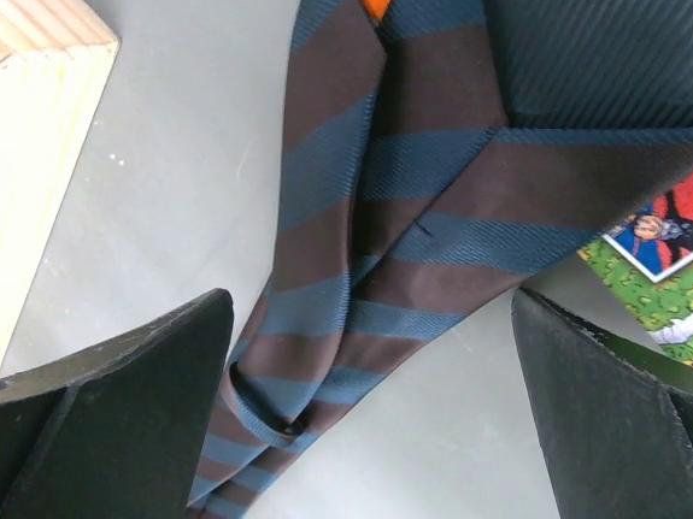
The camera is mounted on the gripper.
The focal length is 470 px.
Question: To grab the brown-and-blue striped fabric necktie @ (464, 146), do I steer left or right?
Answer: right

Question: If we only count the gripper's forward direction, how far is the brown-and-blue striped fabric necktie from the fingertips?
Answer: 10 mm

